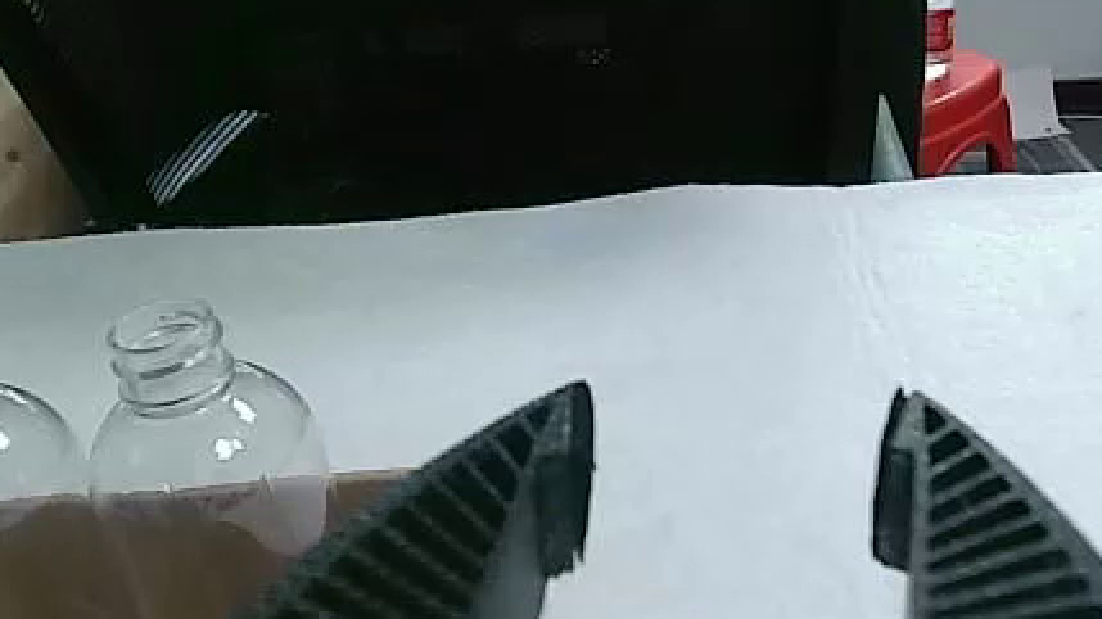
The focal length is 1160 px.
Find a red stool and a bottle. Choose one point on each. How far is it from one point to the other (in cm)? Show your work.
Red stool: pixel (964, 106), depth: about 154.4 cm
Bottle: pixel (211, 463), depth: about 21.9 cm
Gap in the image plane: about 52.1 cm
Depth gap = 154.4 - 21.9 = 132.5 cm
Straight-line distance = sqrt(gap in the image plane^2 + depth gap^2) = sqrt(52.1^2 + 132.5^2) = 142.4 cm
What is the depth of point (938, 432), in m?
0.13
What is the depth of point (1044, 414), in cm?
36.0
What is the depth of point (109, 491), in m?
0.22
